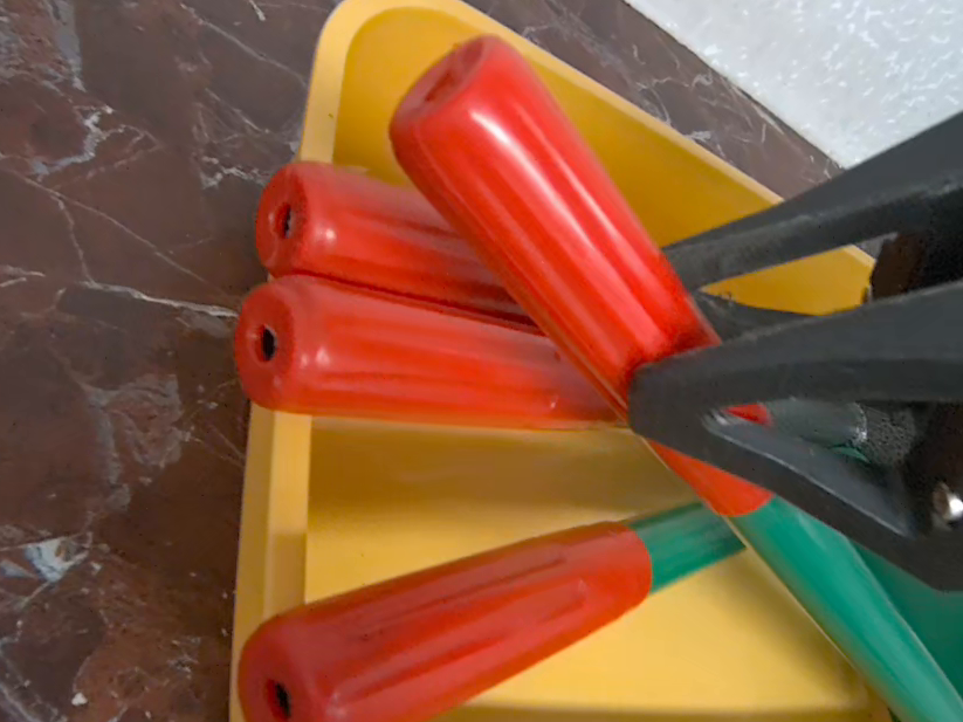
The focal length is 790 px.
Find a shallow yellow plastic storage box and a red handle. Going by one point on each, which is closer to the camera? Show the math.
Shallow yellow plastic storage box: pixel (699, 721), depth: about 30.8 cm
Red handle: pixel (488, 146), depth: about 12.2 cm
Depths: 12.2 < 30.8
Closer to the camera: red handle
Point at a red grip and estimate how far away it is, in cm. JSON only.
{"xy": [363, 662], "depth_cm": 13.2}
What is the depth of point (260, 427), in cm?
16.7
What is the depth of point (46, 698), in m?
0.183
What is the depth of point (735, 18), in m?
0.548
